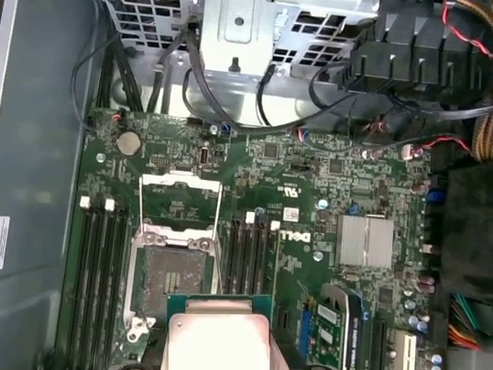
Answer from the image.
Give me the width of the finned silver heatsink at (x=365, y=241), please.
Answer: About 4.6 cm
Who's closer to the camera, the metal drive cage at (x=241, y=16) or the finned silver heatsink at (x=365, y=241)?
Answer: The metal drive cage
